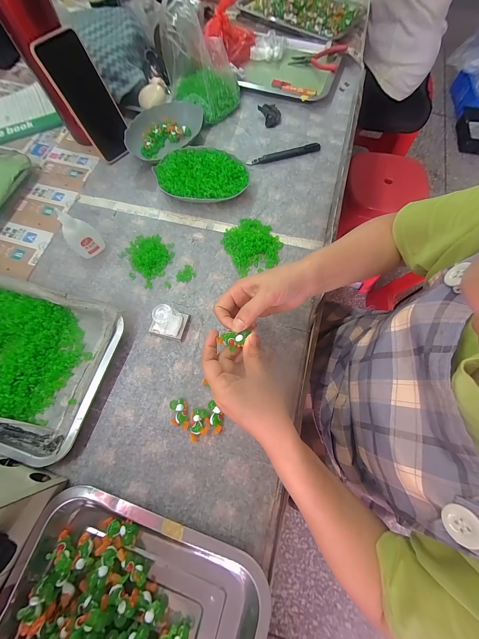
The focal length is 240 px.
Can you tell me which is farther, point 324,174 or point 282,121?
point 282,121

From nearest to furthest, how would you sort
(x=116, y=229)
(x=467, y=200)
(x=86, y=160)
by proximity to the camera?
(x=467, y=200), (x=116, y=229), (x=86, y=160)

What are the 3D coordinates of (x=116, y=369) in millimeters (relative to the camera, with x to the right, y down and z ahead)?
(-177, 72, 346)

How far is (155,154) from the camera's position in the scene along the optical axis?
0.483 meters

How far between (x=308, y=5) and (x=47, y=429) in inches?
41.10

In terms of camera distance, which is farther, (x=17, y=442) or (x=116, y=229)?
(x=116, y=229)

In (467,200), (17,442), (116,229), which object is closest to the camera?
(467,200)

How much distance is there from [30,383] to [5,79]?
72.7 cm

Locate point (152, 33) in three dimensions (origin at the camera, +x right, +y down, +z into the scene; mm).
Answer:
(-193, -634, 535)

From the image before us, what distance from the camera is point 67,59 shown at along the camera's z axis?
0.371m

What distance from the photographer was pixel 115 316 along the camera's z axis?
0.346 meters

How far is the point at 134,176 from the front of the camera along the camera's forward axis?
1.531 feet

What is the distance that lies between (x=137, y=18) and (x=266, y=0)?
346 mm

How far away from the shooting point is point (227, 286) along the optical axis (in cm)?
38.7

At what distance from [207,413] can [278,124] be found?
1.889 ft

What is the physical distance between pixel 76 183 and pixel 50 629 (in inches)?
24.31

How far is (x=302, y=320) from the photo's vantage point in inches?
14.52

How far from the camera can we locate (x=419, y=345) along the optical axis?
8.57 inches

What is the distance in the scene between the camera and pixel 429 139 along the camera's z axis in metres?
1.451

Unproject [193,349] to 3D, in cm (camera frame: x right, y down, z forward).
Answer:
(-6.8, 4.4, 35.5)

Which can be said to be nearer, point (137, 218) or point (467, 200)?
point (467, 200)

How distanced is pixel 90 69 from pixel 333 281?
0.515 m

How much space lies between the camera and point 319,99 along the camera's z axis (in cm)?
51.0
